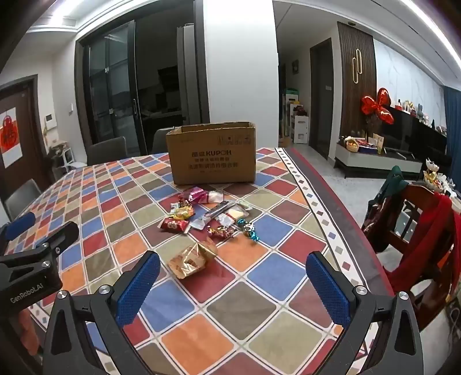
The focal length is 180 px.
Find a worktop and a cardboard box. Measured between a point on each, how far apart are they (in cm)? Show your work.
Worktop: at (259, 288), depth: about 22.5 cm
Cardboard box: at (212, 154), depth: about 44.2 cm
Gap in the image plane: about 25.5 cm
Depth gap = 44.2 - 22.5 = 21.7 cm
Straight-line distance = sqrt(gap in the image plane^2 + depth gap^2) = sqrt(25.5^2 + 21.7^2) = 33.5 cm
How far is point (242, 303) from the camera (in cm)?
20.7
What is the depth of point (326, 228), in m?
0.313
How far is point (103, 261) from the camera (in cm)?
26.0
